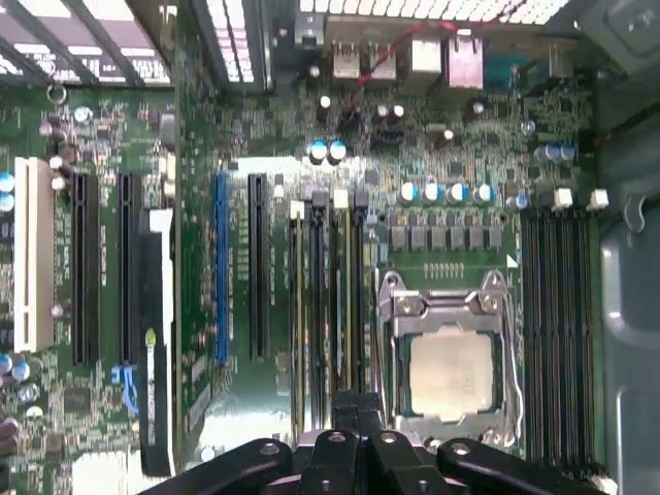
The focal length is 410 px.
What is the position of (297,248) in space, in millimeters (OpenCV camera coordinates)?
(-15, -3, 199)

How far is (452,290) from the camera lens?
213mm

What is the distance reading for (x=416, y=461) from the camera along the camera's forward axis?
0.319 feet

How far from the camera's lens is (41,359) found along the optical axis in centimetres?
19.1

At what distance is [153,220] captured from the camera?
13.8cm

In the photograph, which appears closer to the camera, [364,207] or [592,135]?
[364,207]

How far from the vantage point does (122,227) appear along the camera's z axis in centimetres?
19.3

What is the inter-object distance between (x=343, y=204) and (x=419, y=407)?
10.8 cm

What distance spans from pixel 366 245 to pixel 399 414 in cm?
8.6

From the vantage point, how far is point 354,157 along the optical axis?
8.30 inches

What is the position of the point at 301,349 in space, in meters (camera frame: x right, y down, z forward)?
(-0.013, 0.047, 0.203)

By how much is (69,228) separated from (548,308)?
24.6 centimetres

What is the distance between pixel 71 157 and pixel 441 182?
0.184 metres

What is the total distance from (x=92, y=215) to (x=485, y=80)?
0.687 ft

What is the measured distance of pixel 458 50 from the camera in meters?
0.187

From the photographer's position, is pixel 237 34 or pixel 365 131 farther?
pixel 365 131

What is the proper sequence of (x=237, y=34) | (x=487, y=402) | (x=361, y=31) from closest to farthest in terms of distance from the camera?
(x=237, y=34), (x=361, y=31), (x=487, y=402)

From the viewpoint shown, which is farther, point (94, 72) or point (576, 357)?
point (576, 357)

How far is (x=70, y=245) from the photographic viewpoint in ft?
0.638

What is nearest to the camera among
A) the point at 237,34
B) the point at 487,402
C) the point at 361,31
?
the point at 237,34

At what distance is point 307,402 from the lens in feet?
0.663

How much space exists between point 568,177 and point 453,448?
181 millimetres

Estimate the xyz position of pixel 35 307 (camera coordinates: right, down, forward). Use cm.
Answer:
(-12.9, 2.4, 17.8)
